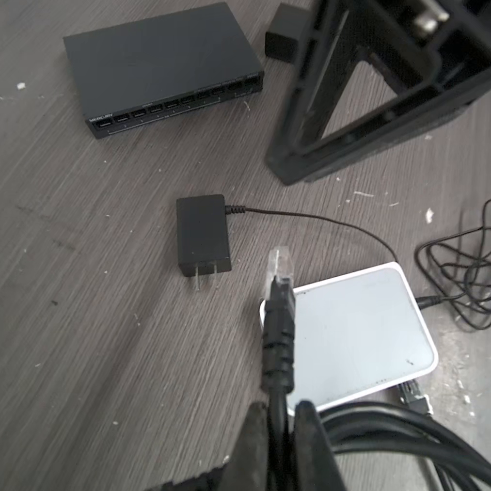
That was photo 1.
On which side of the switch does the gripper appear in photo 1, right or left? Right.
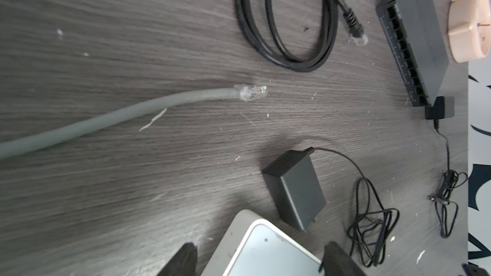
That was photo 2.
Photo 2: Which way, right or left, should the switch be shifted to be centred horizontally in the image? Left.
